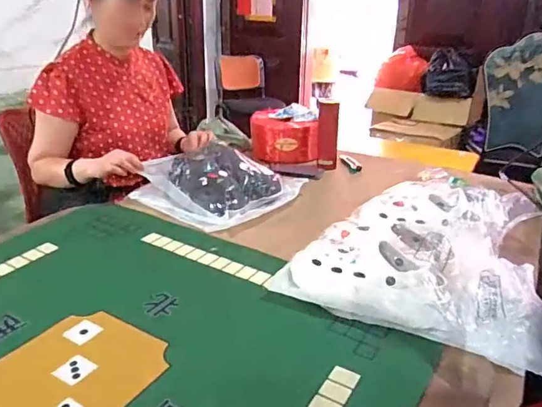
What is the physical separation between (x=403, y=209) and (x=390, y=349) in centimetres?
39.7

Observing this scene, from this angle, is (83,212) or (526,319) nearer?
(526,319)

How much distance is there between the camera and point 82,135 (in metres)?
1.28

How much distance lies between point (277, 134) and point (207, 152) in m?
0.39

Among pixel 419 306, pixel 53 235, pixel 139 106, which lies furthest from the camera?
pixel 139 106

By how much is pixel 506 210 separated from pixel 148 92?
101.4 cm

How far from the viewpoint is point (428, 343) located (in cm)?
71.3

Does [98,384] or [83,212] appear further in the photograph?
[83,212]

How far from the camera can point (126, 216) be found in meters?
1.08

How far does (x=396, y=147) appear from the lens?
212.0cm

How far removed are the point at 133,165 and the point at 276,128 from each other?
528mm

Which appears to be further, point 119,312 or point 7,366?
point 119,312

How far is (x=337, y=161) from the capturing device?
1.47m

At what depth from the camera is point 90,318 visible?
2.507 feet

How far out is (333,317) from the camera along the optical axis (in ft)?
2.51

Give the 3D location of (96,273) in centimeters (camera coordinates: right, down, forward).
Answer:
(-33.8, 13.5, 91.8)

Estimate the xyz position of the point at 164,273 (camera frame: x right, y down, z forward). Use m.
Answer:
(-0.206, 0.136, 0.911)

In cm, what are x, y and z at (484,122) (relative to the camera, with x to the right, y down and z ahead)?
(115.6, -43.8, 247.0)

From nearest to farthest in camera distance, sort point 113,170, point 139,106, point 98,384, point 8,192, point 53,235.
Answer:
point 98,384, point 53,235, point 113,170, point 139,106, point 8,192

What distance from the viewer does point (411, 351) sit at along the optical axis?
70.3 cm

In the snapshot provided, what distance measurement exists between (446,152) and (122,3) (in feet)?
4.18

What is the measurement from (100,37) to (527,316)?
1.21 m

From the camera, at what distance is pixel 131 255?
0.96 meters
